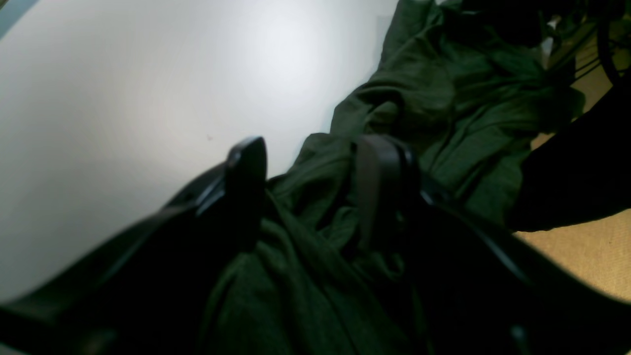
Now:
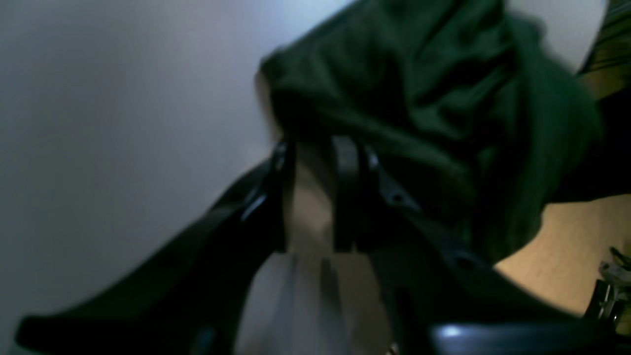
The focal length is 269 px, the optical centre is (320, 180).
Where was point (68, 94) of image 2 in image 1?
out of view
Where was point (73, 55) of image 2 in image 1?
out of view
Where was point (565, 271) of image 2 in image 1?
out of view
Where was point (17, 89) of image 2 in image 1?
out of view
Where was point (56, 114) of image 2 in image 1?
out of view
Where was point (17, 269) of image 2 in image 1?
out of view
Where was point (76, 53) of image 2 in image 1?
out of view
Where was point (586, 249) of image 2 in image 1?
out of view
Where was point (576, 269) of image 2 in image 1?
out of view
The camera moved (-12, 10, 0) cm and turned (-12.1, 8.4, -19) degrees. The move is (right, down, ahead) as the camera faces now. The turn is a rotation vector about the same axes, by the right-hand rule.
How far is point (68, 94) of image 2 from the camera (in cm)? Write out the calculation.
In image 1: out of view, so can't triangulate
Depth ~ 14.4 cm
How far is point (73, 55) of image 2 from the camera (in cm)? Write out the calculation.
In image 1: out of view, so can't triangulate
Depth ~ 14.6 cm
